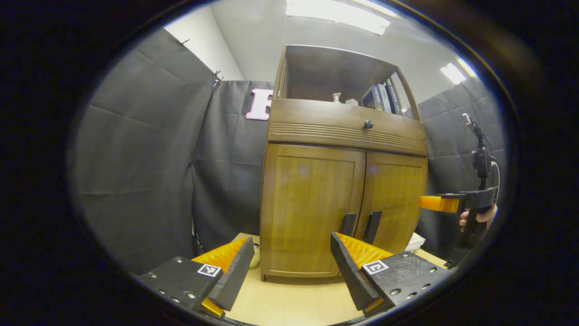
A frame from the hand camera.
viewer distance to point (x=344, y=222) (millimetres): 356
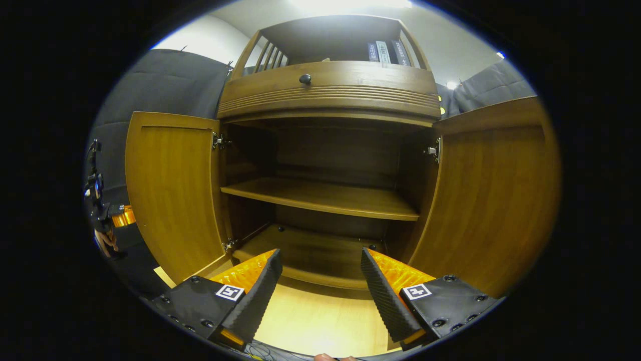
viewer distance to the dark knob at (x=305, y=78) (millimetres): 261
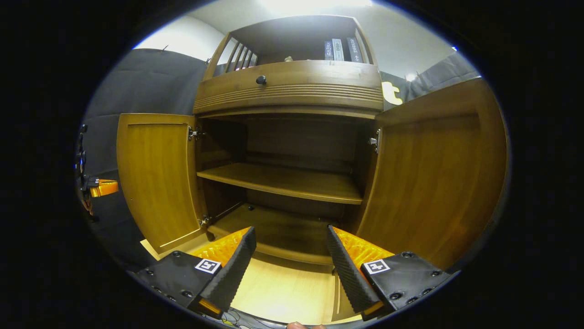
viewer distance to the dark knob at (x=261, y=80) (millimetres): 285
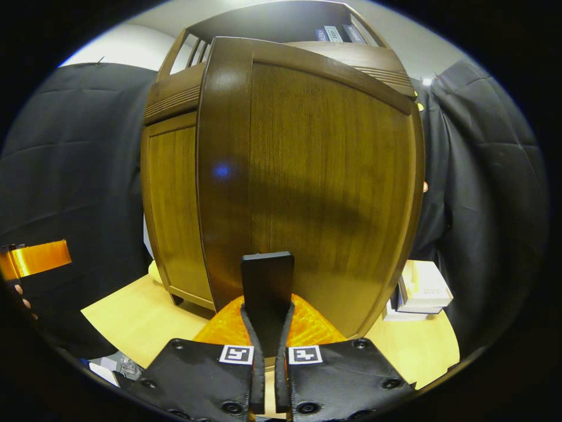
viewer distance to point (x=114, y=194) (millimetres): 659
